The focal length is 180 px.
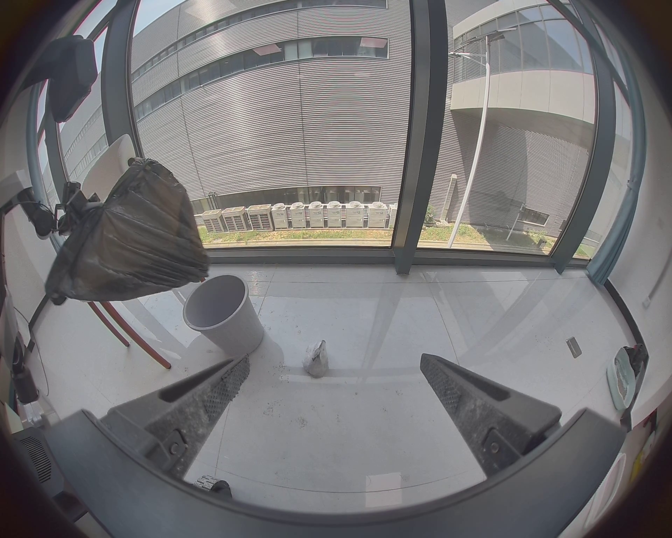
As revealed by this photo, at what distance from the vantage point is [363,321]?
704mm

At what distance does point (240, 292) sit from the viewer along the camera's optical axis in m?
0.599

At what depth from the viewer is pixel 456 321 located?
0.674m

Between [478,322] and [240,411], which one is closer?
[240,411]

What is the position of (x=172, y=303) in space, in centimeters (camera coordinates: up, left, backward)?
(-18.1, 86.4, -75.5)

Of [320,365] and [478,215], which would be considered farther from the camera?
[478,215]

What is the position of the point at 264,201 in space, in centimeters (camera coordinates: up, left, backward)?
(34.1, 34.9, -84.2)

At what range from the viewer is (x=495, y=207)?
770mm

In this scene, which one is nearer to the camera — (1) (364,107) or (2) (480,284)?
(1) (364,107)

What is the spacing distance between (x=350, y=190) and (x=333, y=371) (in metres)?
0.749

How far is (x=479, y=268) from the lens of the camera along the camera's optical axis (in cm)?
92.6

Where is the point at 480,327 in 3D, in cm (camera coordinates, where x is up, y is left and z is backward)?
(-25.0, -62.8, -63.5)

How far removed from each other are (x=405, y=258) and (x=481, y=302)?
0.445 m

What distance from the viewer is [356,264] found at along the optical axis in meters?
0.967

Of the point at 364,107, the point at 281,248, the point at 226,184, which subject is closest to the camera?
the point at 364,107

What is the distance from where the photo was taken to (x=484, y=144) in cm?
58.2

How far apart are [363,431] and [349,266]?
0.731 metres

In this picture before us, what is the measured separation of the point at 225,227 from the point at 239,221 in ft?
0.357

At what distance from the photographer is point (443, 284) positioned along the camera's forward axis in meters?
0.838

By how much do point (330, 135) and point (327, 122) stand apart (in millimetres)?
54

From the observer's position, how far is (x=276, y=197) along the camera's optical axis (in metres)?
0.829

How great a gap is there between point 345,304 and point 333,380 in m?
0.318

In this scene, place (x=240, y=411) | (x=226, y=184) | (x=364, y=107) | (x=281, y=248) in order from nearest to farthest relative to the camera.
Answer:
(x=240, y=411) < (x=364, y=107) < (x=226, y=184) < (x=281, y=248)
